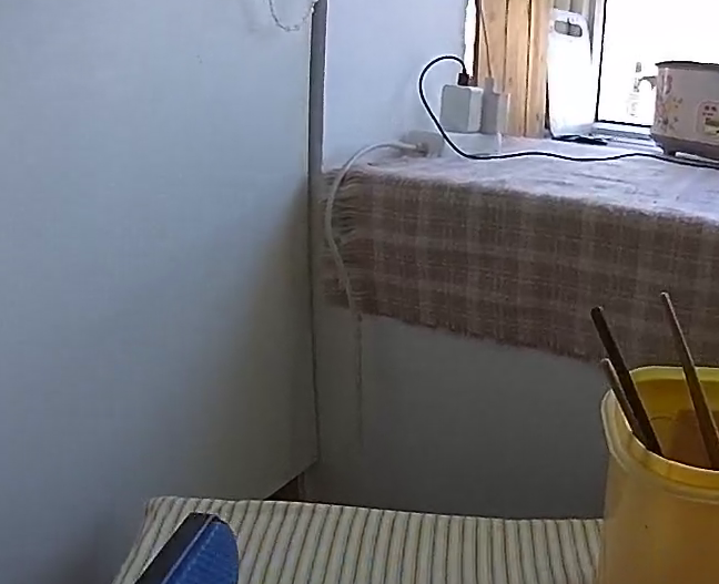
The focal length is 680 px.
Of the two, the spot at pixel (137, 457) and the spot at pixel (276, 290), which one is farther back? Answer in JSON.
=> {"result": "spot at pixel (276, 290)"}
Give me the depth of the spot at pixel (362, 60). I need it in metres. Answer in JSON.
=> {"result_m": 0.66}
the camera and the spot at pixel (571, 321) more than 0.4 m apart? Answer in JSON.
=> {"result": true}
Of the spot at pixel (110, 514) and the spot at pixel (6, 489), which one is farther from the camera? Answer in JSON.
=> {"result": "spot at pixel (110, 514)"}
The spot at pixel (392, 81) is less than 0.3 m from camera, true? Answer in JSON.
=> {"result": false}
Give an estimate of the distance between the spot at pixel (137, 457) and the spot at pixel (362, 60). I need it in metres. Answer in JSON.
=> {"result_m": 0.42}
